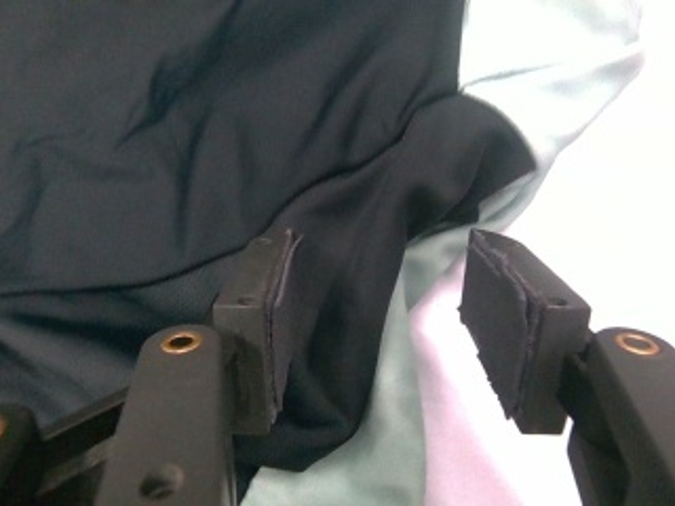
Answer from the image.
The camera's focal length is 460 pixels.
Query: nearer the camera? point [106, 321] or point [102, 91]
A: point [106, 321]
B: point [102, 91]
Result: A: point [106, 321]
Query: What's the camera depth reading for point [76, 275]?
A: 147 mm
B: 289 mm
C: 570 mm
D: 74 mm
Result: A: 147 mm
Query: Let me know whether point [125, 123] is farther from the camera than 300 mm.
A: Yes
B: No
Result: B: No
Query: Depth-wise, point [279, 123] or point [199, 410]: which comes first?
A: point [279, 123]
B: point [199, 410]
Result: B: point [199, 410]
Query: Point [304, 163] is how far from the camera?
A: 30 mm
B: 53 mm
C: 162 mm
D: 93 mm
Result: C: 162 mm
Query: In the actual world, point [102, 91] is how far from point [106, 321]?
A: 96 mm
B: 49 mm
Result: A: 96 mm
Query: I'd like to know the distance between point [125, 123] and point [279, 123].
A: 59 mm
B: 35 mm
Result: A: 59 mm
